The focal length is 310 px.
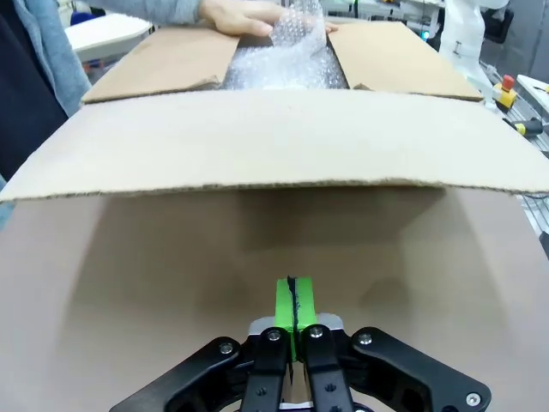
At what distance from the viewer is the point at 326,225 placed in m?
0.262

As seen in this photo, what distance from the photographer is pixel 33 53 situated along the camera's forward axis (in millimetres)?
323

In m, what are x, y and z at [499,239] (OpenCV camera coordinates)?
(0.218, 0.029, 0.242)

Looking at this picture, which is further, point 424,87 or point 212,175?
point 424,87

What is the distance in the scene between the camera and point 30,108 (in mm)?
342

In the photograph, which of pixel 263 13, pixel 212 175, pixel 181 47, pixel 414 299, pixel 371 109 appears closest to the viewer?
pixel 212 175

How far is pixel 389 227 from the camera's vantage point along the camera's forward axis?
0.845ft

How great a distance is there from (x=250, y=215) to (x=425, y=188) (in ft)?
0.583

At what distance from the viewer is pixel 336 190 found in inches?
11.39

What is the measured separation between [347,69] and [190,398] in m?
0.272

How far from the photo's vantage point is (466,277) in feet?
0.719

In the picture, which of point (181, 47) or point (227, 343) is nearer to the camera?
point (227, 343)

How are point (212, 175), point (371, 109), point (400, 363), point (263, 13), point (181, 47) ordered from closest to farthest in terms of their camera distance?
point (400, 363) → point (212, 175) → point (371, 109) → point (181, 47) → point (263, 13)

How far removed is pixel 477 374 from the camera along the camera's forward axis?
16.5 cm

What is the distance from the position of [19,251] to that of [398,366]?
13.50 inches

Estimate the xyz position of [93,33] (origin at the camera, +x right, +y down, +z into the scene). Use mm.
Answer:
(-706, -695, 933)

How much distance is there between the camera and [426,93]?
0.221m

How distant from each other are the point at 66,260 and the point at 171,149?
19.0cm

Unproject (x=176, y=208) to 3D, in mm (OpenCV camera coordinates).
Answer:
(-90, -2, 279)

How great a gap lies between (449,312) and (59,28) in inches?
24.04

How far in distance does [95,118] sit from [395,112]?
0.199 m

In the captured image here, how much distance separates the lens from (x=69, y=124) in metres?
0.182

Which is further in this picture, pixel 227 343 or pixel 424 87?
pixel 424 87
